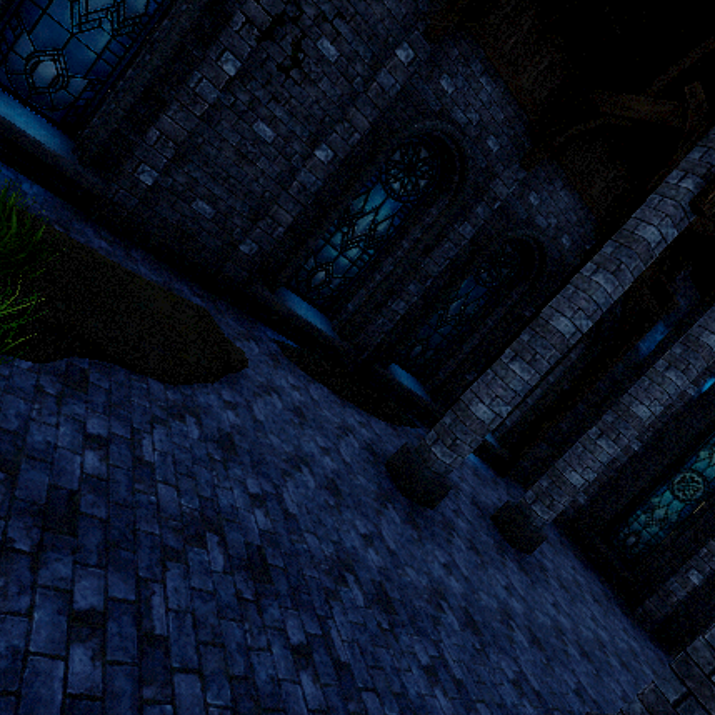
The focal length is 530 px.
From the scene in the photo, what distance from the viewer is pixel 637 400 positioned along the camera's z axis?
903cm

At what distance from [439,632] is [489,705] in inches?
28.8

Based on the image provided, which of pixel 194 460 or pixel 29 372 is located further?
pixel 194 460

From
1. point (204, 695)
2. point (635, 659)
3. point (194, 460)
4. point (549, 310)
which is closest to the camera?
point (204, 695)

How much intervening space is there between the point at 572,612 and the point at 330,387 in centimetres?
555

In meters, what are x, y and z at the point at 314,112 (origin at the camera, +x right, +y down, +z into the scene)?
(-0.65, -3.77, 8.18)

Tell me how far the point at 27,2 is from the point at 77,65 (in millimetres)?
796

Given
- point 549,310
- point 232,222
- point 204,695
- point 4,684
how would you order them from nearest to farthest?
point 4,684 → point 204,695 → point 549,310 → point 232,222

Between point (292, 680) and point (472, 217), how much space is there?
28.0 feet

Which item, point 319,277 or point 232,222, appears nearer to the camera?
point 232,222

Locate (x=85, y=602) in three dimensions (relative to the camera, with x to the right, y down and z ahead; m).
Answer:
(-1.44, 1.30, 2.94)

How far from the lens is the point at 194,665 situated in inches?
121

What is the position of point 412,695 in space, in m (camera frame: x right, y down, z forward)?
(0.44, 2.64, 4.19)

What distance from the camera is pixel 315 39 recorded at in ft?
25.2

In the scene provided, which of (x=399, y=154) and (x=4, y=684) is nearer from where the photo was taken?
(x=4, y=684)

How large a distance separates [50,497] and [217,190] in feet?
19.7

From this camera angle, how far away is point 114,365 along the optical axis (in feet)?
16.6

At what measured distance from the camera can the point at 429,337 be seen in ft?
38.7

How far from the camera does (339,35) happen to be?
25.4 ft

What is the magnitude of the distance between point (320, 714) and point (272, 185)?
7227 millimetres

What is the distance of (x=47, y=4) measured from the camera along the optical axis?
6831 mm

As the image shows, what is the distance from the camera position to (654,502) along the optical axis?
13.0 metres

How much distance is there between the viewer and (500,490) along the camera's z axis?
12578 mm
